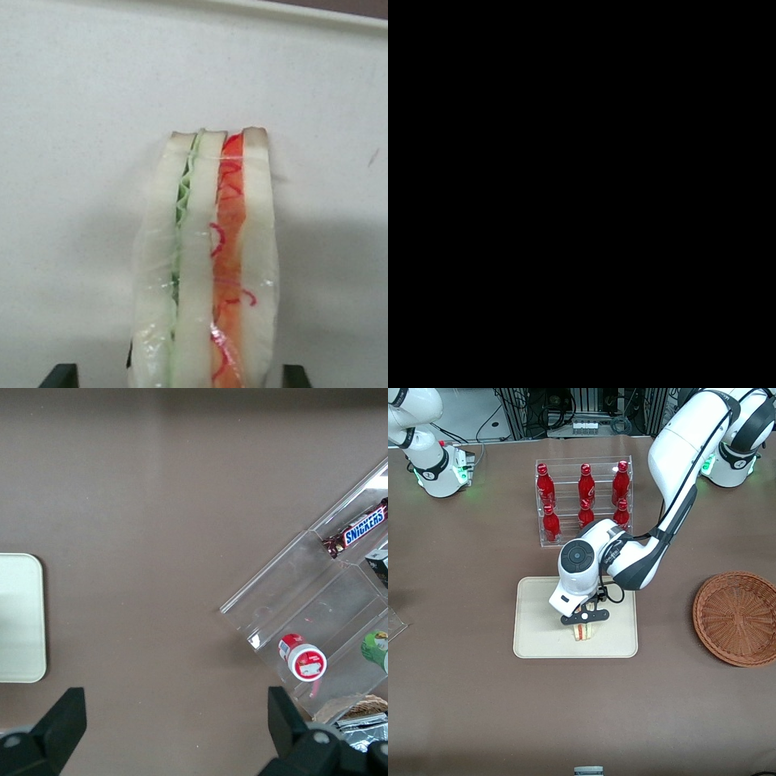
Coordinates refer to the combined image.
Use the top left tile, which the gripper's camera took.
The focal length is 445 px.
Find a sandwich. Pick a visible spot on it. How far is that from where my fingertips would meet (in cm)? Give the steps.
Where the fingertips would meet: at (183, 379), depth ≈ 16.3 cm
Sandwich: at (207, 313), depth ≈ 14.8 cm
Forward = object depth - fingertip depth = 14.8 - 16.3 = -1.5 cm
Right of the fingertips ≈ 0.9 cm
Down from the fingertips ≈ -2.7 cm
Distance = √(forward² + right² + down²) = √((-1.5)² + 0.9² + (-2.7)²) = 3.2 cm
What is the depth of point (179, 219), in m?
0.16
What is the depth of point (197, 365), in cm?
14.4
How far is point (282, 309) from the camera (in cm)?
22.7
